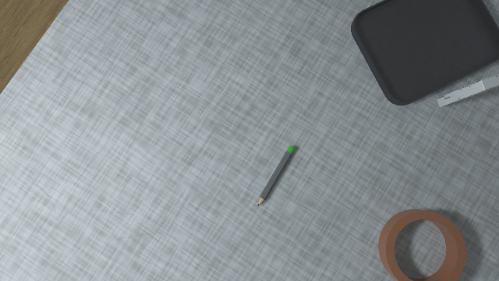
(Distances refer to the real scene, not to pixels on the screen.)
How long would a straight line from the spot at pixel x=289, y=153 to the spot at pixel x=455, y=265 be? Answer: 23.8 centimetres.
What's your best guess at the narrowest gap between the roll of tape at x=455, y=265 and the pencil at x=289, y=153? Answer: 14.7 centimetres.
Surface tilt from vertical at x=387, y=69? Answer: 90°.
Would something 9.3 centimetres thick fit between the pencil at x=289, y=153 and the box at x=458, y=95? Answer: Yep.
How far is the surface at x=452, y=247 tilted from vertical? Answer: 1°.
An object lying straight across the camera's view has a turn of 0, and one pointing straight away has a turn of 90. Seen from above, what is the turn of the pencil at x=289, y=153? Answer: 59°.
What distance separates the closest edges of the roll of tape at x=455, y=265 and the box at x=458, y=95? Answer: 13.7 centimetres.
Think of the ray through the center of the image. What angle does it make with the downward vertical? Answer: 6°.
